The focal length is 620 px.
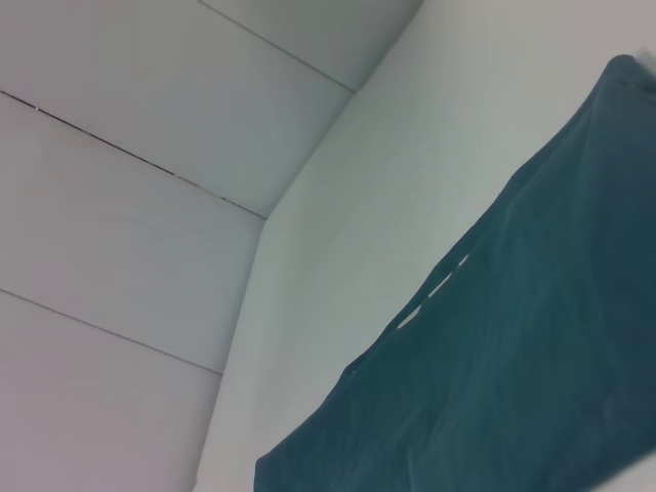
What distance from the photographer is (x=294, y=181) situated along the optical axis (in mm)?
1238

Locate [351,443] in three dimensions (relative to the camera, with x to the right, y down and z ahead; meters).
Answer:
(0.014, 0.166, 0.531)

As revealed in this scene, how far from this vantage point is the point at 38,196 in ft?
3.552

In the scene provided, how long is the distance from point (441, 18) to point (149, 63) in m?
0.507

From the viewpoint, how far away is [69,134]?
46.05 inches

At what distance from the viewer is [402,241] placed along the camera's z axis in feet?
2.031

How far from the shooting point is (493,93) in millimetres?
576

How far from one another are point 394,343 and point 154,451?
0.601 m

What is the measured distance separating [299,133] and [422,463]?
2.698 ft

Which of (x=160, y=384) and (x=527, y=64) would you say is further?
(x=160, y=384)

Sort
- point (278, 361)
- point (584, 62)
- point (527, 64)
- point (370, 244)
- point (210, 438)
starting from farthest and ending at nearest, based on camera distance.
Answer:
point (210, 438) → point (278, 361) → point (370, 244) → point (527, 64) → point (584, 62)

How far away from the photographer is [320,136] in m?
1.152

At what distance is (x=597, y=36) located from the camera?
45.9 cm

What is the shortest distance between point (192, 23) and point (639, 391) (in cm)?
90.7

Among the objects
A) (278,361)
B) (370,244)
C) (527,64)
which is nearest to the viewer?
(527,64)

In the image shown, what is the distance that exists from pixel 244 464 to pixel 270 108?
619mm

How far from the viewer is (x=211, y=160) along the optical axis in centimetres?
120.4

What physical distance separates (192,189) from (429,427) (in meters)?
0.934

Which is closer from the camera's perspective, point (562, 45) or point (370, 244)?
point (562, 45)

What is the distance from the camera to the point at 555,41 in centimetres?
51.4

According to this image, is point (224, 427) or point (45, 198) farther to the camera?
point (45, 198)

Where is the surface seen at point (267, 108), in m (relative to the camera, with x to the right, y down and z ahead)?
(-0.121, -0.250, 1.110)

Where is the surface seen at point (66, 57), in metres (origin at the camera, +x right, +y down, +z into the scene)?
(-0.451, -0.320, 1.054)
